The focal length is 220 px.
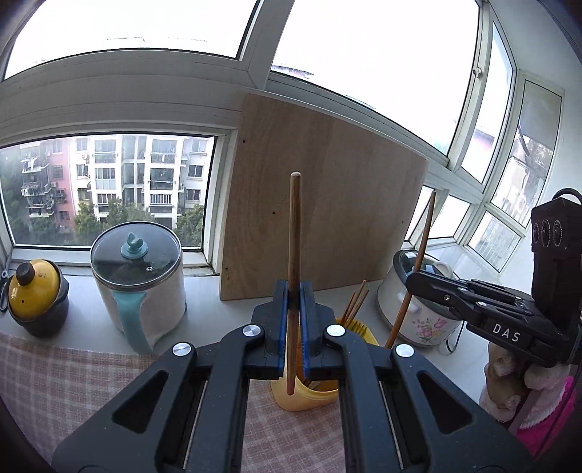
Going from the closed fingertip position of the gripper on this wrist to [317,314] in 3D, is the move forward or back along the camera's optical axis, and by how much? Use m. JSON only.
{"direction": "back", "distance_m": 0.038}

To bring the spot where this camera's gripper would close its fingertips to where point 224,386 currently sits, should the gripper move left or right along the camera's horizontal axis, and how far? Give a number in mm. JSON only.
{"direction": "left", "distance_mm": 19}

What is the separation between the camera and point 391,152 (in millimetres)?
483

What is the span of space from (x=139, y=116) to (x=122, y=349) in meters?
0.395

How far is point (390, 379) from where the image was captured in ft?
0.200

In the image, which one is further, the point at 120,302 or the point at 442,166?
the point at 442,166

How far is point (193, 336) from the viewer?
1.164 feet

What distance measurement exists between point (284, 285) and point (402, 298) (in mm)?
416

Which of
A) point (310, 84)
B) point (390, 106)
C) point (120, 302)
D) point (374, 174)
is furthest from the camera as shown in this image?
point (390, 106)

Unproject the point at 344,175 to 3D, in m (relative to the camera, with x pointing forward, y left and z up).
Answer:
(0.451, -0.110, 0.114)

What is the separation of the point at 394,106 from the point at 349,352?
691mm

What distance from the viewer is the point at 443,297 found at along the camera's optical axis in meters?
0.131

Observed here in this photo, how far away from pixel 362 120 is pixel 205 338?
59.7cm

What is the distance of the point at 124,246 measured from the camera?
0.935 feet

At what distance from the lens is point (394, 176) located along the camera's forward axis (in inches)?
20.42

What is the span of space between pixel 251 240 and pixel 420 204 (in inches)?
31.63

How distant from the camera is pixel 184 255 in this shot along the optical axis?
1.642 feet

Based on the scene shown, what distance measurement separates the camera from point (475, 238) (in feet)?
4.122

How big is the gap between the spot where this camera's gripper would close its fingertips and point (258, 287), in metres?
0.368

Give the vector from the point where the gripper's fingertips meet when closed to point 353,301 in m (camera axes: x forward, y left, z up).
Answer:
(0.180, -0.090, -0.071)

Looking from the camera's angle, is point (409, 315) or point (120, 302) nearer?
point (120, 302)

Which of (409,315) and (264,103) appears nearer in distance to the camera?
(264,103)

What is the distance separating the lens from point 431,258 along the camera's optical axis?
0.568 meters

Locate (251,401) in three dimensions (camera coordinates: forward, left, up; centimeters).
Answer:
(27.9, 6.5, -27.7)

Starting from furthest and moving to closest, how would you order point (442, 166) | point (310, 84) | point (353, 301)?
point (442, 166) > point (310, 84) > point (353, 301)

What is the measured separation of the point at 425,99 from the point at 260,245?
719 millimetres

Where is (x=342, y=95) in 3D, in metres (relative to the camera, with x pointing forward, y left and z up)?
(0.465, -0.122, 0.328)
